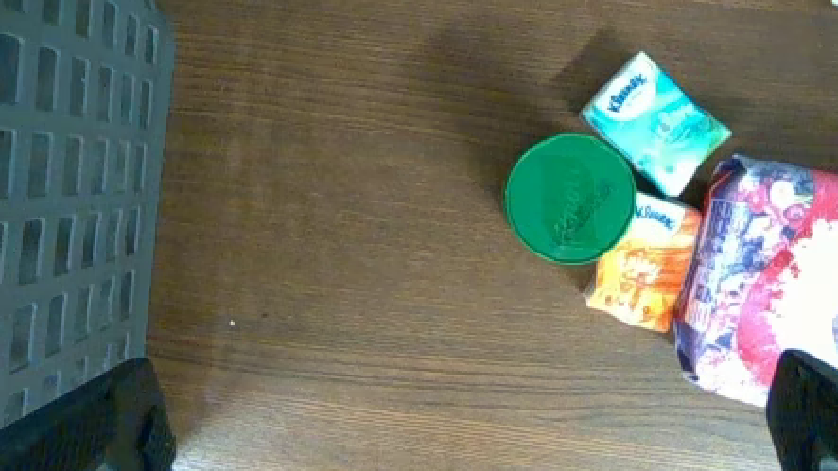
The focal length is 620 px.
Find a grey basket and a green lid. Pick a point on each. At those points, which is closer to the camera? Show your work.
Grey basket: at (21, 38), depth ~ 25.0 cm
Green lid: at (572, 190), depth ~ 31.0 cm
Compare the depths: 25.0 < 31.0
Answer: grey basket
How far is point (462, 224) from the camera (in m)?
0.39
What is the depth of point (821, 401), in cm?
8.3
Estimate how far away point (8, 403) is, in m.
0.26
